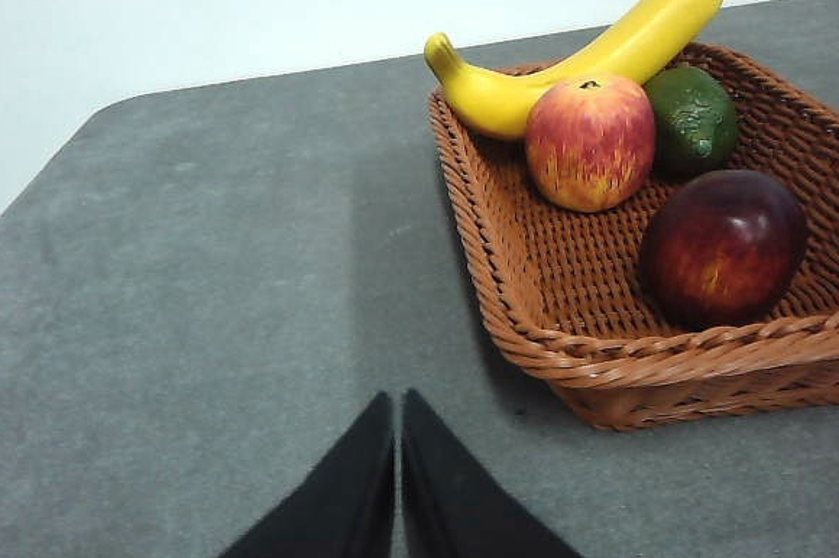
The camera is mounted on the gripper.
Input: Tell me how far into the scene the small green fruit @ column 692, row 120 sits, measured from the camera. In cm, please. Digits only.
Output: 36.2
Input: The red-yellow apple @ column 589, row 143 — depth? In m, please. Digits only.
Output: 0.341
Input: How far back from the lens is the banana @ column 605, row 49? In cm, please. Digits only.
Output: 40.5
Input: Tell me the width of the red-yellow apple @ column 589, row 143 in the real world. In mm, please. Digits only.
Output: 67
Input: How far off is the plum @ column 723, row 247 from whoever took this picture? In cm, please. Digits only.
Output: 25.6
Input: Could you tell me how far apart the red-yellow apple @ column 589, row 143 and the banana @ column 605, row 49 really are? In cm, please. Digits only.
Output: 9.7
